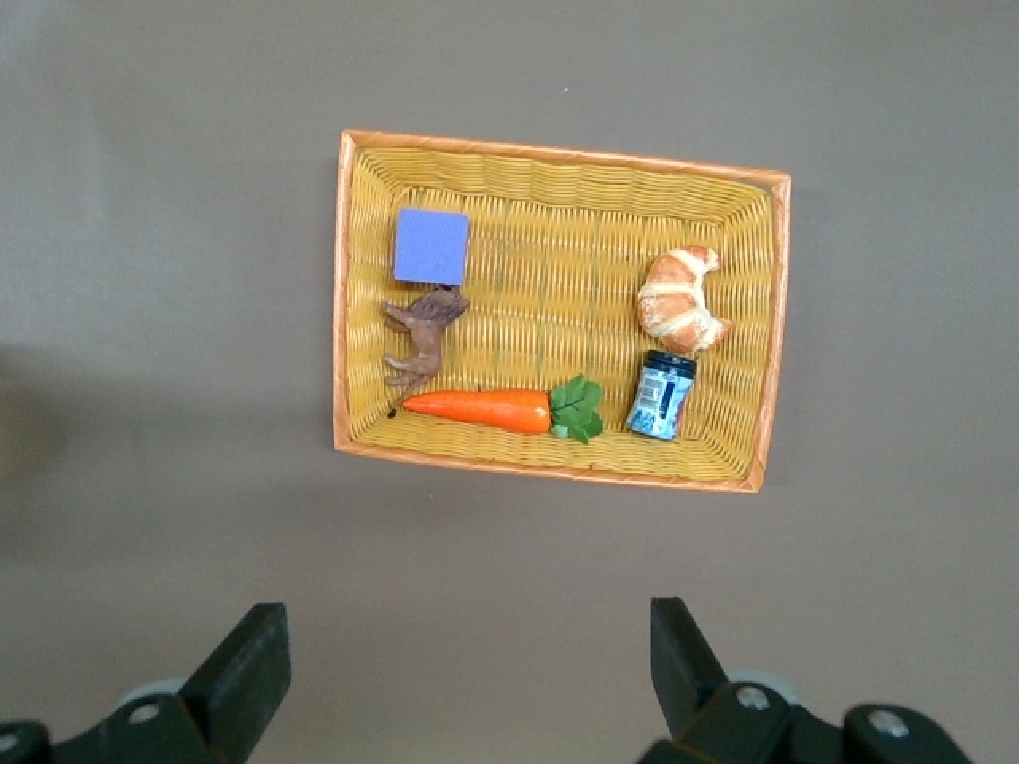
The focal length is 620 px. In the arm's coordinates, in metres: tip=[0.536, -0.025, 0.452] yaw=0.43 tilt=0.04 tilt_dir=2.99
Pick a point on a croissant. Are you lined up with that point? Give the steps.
Croissant: pixel (677, 319)
Spot straight below the gripper: (511, 404)
Offset right in the picture ≈ 0.152 m
Offset up in the picture ≈ 0.079 m
Picture right, in the arm's axes = (cos(yaw), sin(yaw)) = (cos(0.43), sin(0.43)) = (0.909, 0.417)
Picture up, in the arm's axes = (-sin(yaw), cos(yaw)) = (-0.417, 0.909)
Move = offset right × picture right + offset up × picture up = 0.152 × (0.909, 0.417) + 0.079 × (-0.417, 0.909) = (0.105, 0.135) m
New position = tip + move = (0.536, -0.025) + (0.105, 0.135) = (0.641, 0.110) m
Distance to move = √(0.105² + 0.135²) = 0.171 m
Lined up (within 0.02 m)? 0.171 ≥ 0.02, so no
